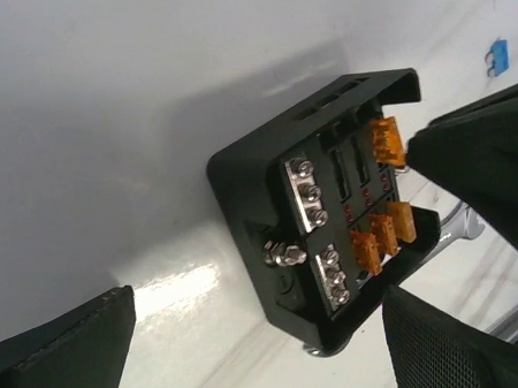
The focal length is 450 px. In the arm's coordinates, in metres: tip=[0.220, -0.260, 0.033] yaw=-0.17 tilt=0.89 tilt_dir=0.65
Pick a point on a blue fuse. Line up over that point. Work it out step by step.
Blue fuse: pixel (496, 58)
Where the gripper would land: (195, 271)
Error right in the image ≈ 0.218 m
Error up in the image ≈ 0.089 m
Image right, in the arm's axes = (cos(yaw), sin(yaw)) = (cos(-0.17), sin(-0.17)) = (0.986, -0.169)
Image up, in the arm's axes = (-sin(yaw), cos(yaw)) = (0.169, 0.986)
Move = error right × image right + error up × image up = 0.218 × (0.986, -0.169) + 0.089 × (0.169, 0.986) = (0.230, 0.051) m
Goal = tip + move = (0.220, -0.260) + (0.230, 0.051) = (0.450, -0.209) m
Distance to move = √(0.230² + 0.051²) = 0.236 m
Lined up to begin with (within 0.02 m)? 0.236 ≥ 0.02, so no
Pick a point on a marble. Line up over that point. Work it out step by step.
Marble: pixel (67, 92)
Where the gripper would land: (195, 271)
Error right in the image ≈ -0.040 m
Error up in the image ≈ 0.063 m
Image right, in the arm's axes = (cos(yaw), sin(yaw)) = (cos(-0.17), sin(-0.17)) = (0.986, -0.169)
Image up, in the arm's axes = (-sin(yaw), cos(yaw)) = (0.169, 0.986)
Move = error right × image right + error up × image up = -0.040 × (0.986, -0.169) + 0.063 × (0.169, 0.986) = (-0.029, 0.069) m
Goal = tip + move = (0.220, -0.260) + (-0.029, 0.069) = (0.191, -0.191) m
Distance to move = √((-0.029)² + 0.069²) = 0.075 m
Lined up to begin with (within 0.02 m)? 0.075 ≥ 0.02, so no
